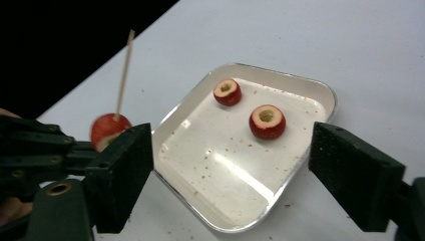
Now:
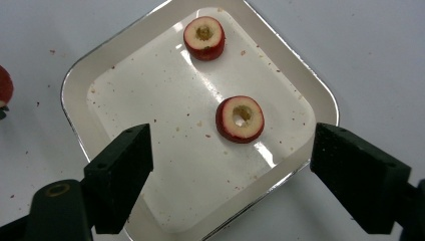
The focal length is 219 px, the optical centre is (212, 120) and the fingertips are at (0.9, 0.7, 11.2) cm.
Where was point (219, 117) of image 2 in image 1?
[251, 123]
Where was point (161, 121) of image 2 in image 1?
[214, 149]
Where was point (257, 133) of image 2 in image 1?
[281, 121]
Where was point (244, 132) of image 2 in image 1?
[271, 123]
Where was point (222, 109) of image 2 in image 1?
[251, 117]
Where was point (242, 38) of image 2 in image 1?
[251, 86]
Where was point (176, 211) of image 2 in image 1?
[244, 205]
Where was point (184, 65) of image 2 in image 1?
[219, 113]
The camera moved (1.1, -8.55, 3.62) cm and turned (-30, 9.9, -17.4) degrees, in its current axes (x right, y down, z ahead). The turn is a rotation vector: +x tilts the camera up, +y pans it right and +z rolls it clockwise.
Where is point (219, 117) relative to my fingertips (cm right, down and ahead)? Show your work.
Match in image 1: (251, 123)
Lens distortion: small
Without the rotation = (251, 123) rotated by (30, -9.9, 17.4) degrees = (231, 8)
Parallax in y = 8 - 117 = -109 px
Pixels from centre = 8 - 120 = -112 px
Depth = (focal length × move down - pixels from centre × move ahead) / parallax = (219 × (-8.55) - (-112) × 3.62) / (-109) = (-1872.45 - (-405.44)) / (-109) = -1467.01 / (-109) = 13.5 cm
Right of the camera = (x - centre x) × depth / focal length = (219 - 212) × 13.5 / 219 = 0.4 cm
Down from the camera = (y - centre y) × depth / focal length = (117 - 120) × 13.5 / 219 = -0.2 cm
Offset = (right, down, depth) - fingertips = (0.4, -0.2, 13.5) - (0.9, 0.7, 11.2) = (-0.5, -0.9, 2.3) cm
Between the fingers? no
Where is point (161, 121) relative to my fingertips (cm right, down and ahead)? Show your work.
Match in image 1: (214, 149)
Lens distortion: small
Without the rotation = (214, 149) rotated by (30, -9.9, 17.4) degrees = (183, 23)
Parallax in y = 23 - 121 = -98 px
Pixels from centre = 23 - 120 = -97 px
Depth = (focal length × move down - pixels from centre × move ahead) / parallax = (219 × (-8.55) - (-97) × 3.62) / (-98) = (-1872.45 - (-351.14)) / (-98) = -1521.31 / (-98) = 15.5 cm
Right of the camera = (x - centre x) × depth / focal length = (161 - 212) × 15.5 / 219 = -3.6 cm
Down from the camera = (y - centre y) × depth / focal length = (121 - 120) × 15.5 / 219 = 0.1 cm
Offset = (right, down, depth) - fingertips = (-3.6, 0.1, 15.5) - (0.9, 0.7, 11.2) = (-4.5, -0.6, 4.3) cm
Between the fingers? no
